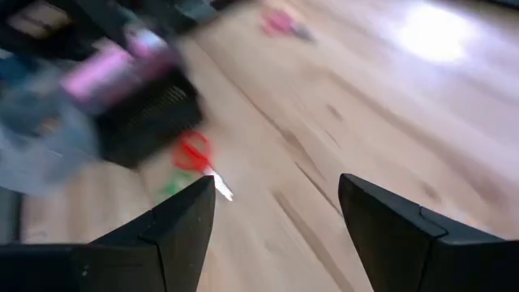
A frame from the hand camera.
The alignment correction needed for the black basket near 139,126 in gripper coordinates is 206 millimetres to the left and 70 millimetres down.
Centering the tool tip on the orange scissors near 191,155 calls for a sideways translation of 102 millimetres to the left.
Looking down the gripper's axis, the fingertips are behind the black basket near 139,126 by 320 millimetres.
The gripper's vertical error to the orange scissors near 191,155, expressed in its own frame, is 88 millimetres down.
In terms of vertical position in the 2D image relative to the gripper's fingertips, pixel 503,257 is further down.
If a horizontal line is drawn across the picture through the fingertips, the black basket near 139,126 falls above it.
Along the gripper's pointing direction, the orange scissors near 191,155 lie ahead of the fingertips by 239 millimetres.
